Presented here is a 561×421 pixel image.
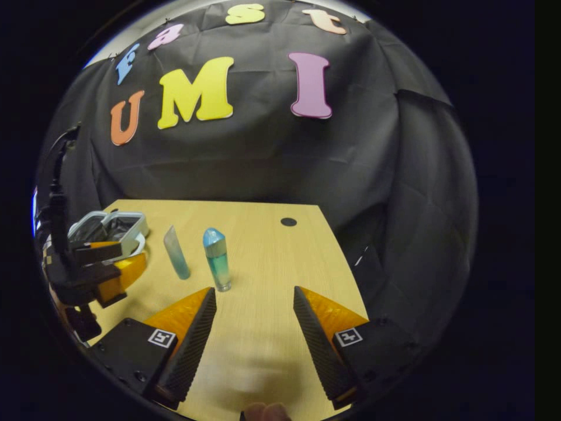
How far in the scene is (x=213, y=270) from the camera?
0.298 metres

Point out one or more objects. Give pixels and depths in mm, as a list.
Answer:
- suitcase (111, 224): 421 mm
- bottle (216, 257): 281 mm

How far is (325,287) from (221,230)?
13.47 inches

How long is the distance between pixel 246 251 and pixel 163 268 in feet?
0.697

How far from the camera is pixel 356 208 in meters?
0.760

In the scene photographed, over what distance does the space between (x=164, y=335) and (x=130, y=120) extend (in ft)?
3.082

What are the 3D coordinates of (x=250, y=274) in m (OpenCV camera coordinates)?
(-0.062, 0.155, 0.386)

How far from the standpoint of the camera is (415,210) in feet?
1.949

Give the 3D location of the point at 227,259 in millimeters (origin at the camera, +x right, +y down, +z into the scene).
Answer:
(-88, 91, 301)

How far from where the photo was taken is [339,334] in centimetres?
7.0

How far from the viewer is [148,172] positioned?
2.215 feet

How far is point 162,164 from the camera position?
662 millimetres

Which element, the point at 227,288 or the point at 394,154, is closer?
the point at 227,288

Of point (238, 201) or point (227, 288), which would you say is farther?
point (238, 201)

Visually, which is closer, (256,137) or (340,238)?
(256,137)

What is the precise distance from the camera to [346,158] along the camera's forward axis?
66.5 cm

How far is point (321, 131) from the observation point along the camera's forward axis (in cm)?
61.8

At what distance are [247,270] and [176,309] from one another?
12.45 inches
